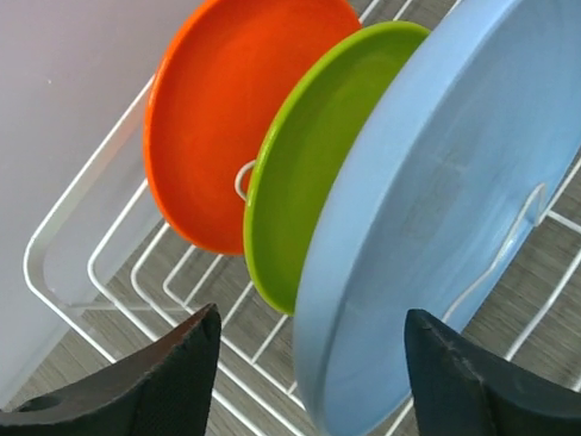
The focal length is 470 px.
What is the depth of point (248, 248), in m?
0.194
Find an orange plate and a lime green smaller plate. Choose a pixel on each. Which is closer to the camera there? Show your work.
Orange plate: at (245, 48), depth ≈ 22.1 cm
Lime green smaller plate: at (317, 125), depth ≈ 19.6 cm
Compare the depths: 19.6 < 22.1
Closer: lime green smaller plate
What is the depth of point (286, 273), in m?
0.224
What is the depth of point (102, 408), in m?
0.071
